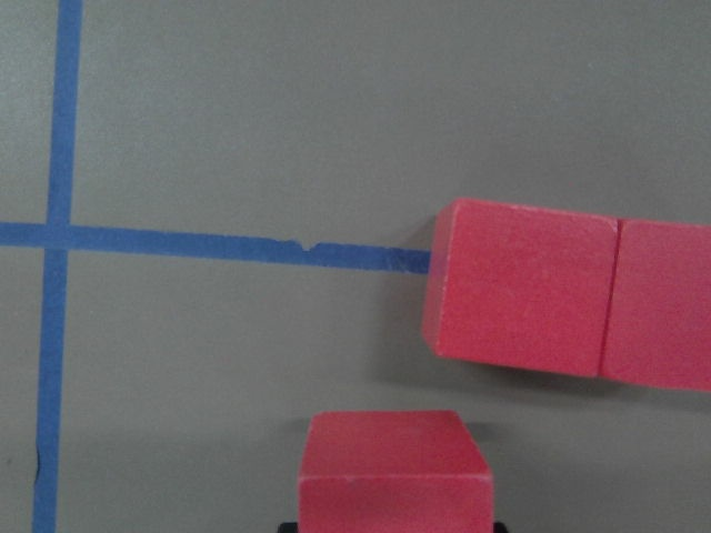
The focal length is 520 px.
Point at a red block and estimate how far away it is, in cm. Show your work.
Pixel: (386, 471)
Opposite edges: (300, 471), (489, 471)
Apparent size = 489 - 300 = 189 px
Actual size ≈ 5.0 cm
Depth = focal length × actual size / apparent size = 520 × 5.0 / 189 = 13.8 cm
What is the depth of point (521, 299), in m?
0.159
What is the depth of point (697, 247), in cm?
15.5
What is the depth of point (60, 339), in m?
0.214
